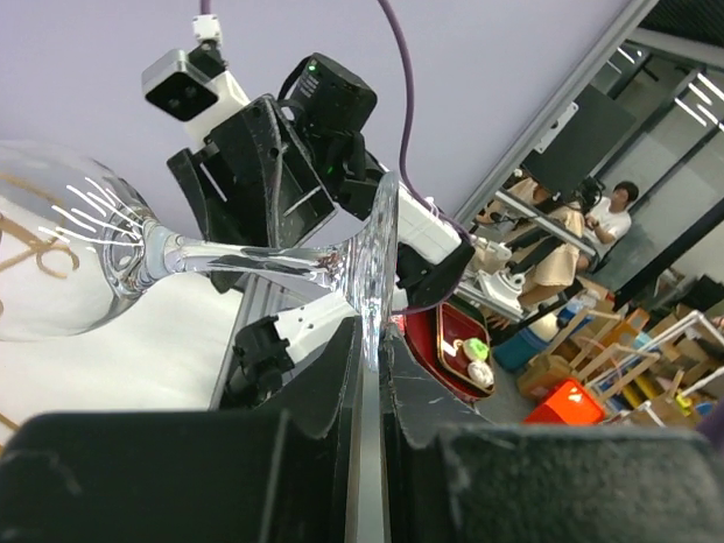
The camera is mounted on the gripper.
How far is pixel x=475, y=266 from where the picture was taken? -> 158.1 cm
What's the depth to pixel x=391, y=530? -> 6.6 cm
What's the distance to pixel x=471, y=207 from the camera position? -> 88.4 cm
depth check: pixel x=628, y=183 vs pixel x=7, y=385, which is farther -> pixel x=628, y=183
depth of pixel x=501, y=392 -> 278.2 cm
What's the range from the camera to pixel x=35, y=402? -> 56.0 cm
Distance between pixel x=471, y=207 and pixel x=501, y=392 please -> 218.4 cm
